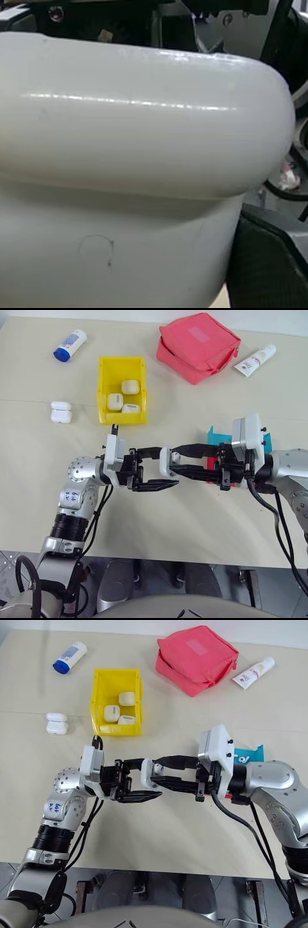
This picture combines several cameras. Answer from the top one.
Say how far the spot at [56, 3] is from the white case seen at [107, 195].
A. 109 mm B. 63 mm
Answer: A. 109 mm
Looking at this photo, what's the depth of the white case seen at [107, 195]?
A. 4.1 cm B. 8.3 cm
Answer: B. 8.3 cm
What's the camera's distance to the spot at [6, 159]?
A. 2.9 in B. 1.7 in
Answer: A. 2.9 in
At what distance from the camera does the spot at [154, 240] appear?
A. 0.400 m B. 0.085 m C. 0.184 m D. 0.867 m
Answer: B. 0.085 m
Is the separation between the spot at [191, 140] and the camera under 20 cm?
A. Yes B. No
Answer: A. Yes
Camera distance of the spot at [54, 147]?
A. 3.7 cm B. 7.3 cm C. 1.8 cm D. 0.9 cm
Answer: B. 7.3 cm
